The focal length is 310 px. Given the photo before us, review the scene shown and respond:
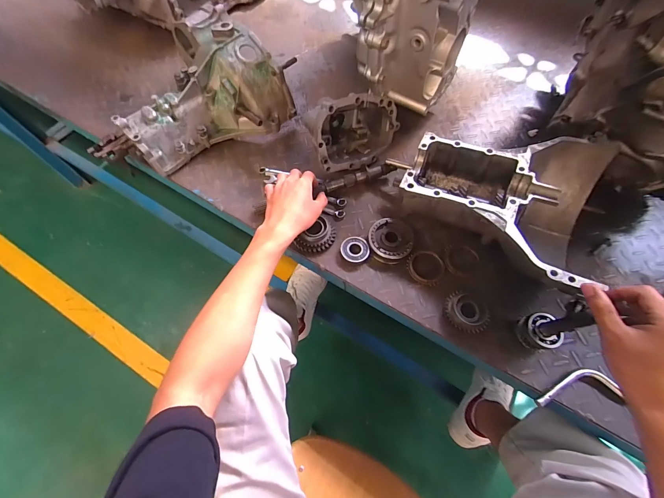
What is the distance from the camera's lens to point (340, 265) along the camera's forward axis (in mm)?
533

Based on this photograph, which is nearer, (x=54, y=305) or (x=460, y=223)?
(x=460, y=223)

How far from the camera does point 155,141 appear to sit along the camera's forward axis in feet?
1.842

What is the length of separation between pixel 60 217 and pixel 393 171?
1.380 metres

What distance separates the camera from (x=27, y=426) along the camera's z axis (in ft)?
3.249

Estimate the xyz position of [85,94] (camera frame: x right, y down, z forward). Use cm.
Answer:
(-53.8, -33.7, 67.7)

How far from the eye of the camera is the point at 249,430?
0.413 metres

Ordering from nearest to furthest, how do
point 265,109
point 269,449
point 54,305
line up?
point 269,449 < point 265,109 < point 54,305

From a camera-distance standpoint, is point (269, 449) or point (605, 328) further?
point (269, 449)

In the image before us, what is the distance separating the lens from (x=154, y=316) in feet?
3.870

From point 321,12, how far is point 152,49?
0.439m

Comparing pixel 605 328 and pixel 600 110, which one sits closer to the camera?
pixel 605 328

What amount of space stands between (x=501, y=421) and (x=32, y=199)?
181.2 centimetres

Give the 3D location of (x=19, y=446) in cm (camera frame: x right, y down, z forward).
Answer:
(-97.8, 61.7, 97.1)

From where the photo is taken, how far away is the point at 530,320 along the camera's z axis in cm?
44.7

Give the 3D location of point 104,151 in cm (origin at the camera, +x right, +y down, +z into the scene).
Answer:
(-39.4, -16.9, 53.7)

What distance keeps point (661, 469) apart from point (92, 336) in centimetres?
140.9

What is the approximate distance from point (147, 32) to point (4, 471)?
1338 mm

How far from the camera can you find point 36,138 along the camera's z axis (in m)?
1.112

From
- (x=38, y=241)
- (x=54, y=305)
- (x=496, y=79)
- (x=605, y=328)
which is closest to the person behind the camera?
(x=605, y=328)

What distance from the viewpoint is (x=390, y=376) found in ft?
3.461

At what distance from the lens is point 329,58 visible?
2.476ft

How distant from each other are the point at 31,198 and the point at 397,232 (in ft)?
5.089
